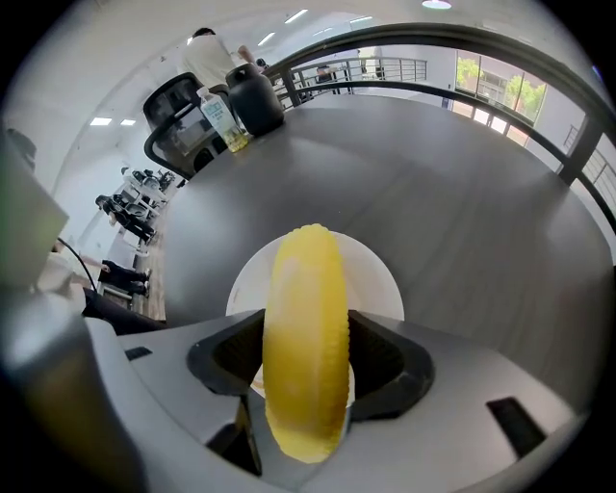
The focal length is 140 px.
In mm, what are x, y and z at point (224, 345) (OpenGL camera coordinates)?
(-36, -43, -50)

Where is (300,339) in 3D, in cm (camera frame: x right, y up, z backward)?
(-0.4, -4.9, -6.8)

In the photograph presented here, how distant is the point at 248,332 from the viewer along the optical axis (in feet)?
0.21

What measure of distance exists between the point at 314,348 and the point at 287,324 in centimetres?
1.8

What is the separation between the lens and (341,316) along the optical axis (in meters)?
0.08

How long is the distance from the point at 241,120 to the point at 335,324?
19.95 inches

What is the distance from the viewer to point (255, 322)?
0.236 feet

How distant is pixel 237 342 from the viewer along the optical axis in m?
0.06

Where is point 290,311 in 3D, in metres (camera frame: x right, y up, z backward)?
(-0.010, -0.036, -0.073)

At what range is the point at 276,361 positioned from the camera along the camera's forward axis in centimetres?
6.5

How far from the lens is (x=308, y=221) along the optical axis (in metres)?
0.15

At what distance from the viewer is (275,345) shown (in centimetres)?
6.8

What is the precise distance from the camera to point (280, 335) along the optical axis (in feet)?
0.23

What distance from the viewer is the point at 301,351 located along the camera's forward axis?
6.5 centimetres

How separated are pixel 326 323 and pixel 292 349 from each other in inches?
0.90

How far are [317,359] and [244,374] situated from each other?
0.133 ft
